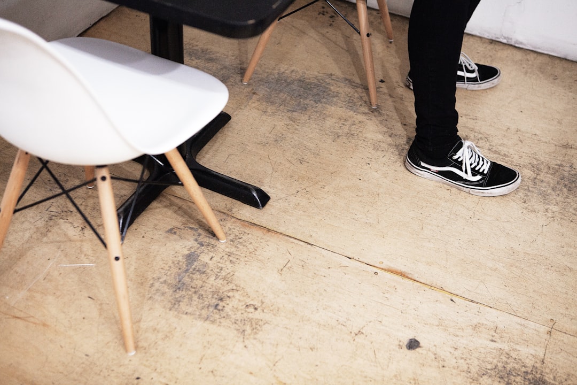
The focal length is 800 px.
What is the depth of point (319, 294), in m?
1.640
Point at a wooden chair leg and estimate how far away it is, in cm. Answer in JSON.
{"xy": [115, 255], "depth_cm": 142.0}
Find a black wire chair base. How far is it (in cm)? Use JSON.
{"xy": [77, 186], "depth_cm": 149.9}
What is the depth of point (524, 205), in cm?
188.4
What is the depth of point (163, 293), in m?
1.611
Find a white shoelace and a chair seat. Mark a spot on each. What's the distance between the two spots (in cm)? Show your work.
White shoelace: pixel (472, 159), depth ≈ 190.3 cm
Chair seat: pixel (144, 91), depth ≈ 145.7 cm
Difference across the image ≈ 70.9 cm
Depth difference = 190.3 - 145.7 = 44.6 cm
Total distance = √(difference across the image² + depth difference²) = √(70.9² + 44.6²) = 83.8 cm
